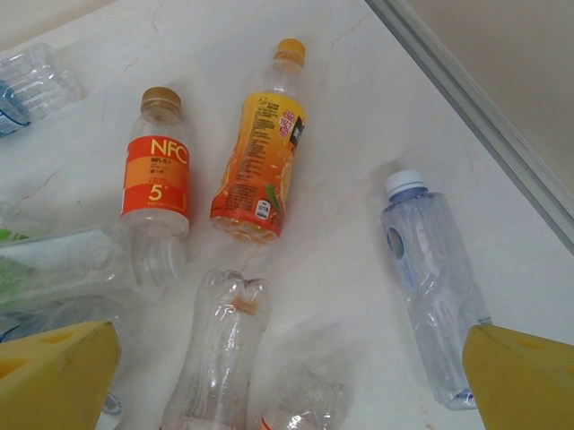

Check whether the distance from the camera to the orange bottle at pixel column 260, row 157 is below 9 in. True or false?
false
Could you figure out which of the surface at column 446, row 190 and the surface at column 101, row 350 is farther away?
the surface at column 446, row 190
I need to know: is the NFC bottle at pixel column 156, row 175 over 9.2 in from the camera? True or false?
true
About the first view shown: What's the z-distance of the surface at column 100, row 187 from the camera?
14.8 in
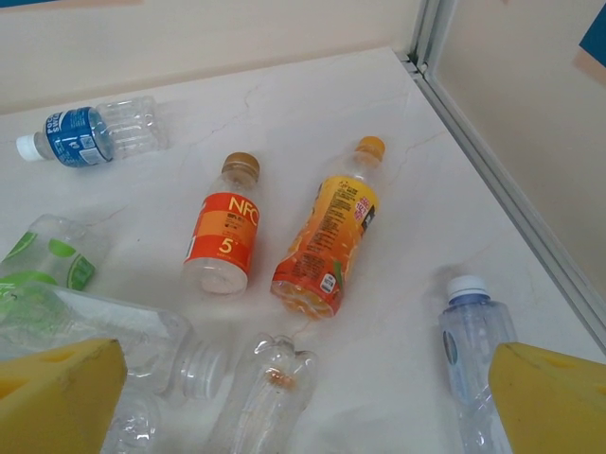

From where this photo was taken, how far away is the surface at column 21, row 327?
11.8 in
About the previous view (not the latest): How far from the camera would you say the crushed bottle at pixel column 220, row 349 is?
10.2 in
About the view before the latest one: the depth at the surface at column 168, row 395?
11.7 in
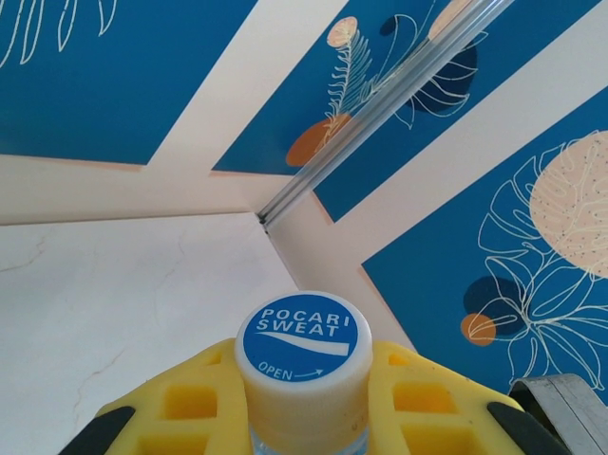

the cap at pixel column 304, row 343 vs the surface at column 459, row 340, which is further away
the surface at column 459, row 340
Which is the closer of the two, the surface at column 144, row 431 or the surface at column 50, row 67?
the surface at column 144, row 431
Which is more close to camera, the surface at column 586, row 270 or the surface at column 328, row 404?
the surface at column 328, row 404
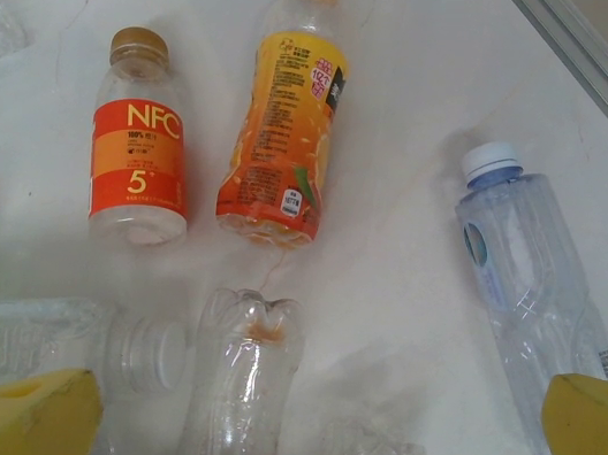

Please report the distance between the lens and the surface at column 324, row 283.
11.8 in
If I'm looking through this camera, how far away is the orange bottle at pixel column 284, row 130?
10.5 in
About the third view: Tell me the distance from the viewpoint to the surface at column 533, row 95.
24.5 in
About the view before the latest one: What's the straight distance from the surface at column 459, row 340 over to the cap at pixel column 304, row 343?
28.8 in
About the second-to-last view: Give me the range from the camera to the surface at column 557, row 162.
24.1 in
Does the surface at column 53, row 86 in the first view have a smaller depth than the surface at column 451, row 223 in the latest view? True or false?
false
